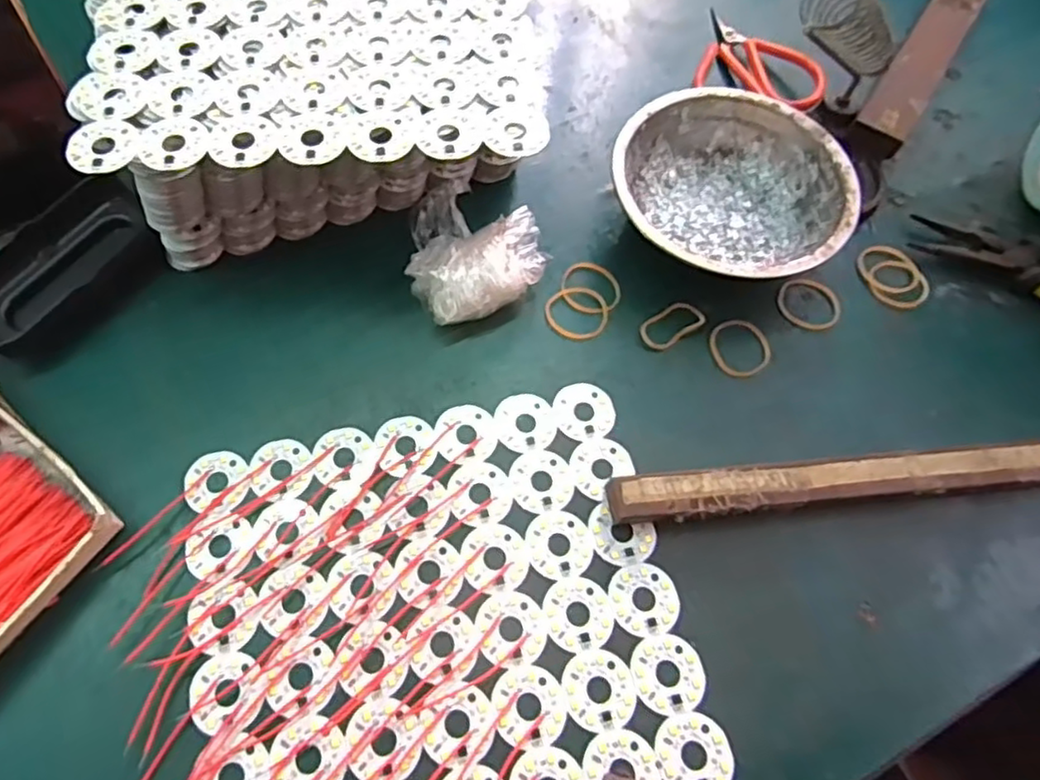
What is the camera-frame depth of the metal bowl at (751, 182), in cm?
37.4
